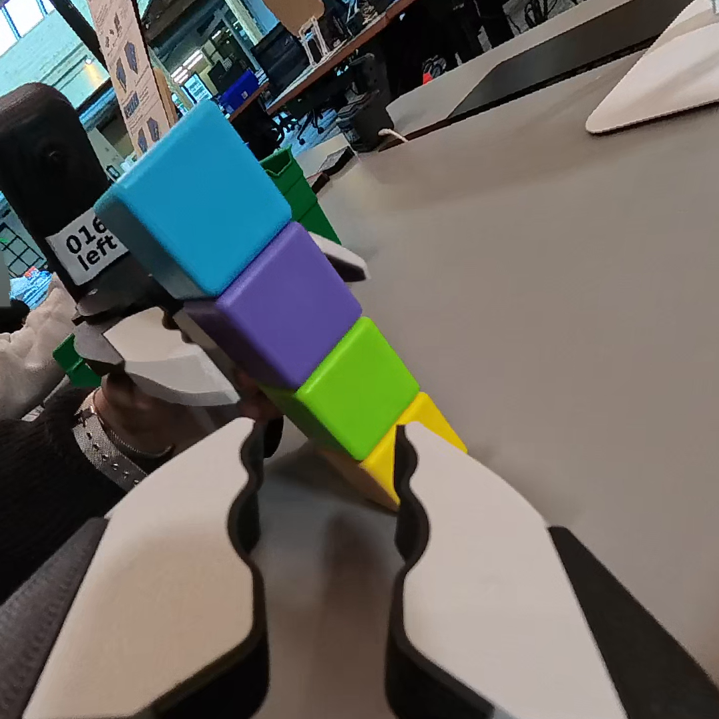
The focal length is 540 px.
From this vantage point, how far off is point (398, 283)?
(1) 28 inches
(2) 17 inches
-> (2)
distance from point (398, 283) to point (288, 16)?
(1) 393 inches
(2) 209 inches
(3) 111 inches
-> (3)
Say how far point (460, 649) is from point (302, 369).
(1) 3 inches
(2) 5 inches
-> (2)
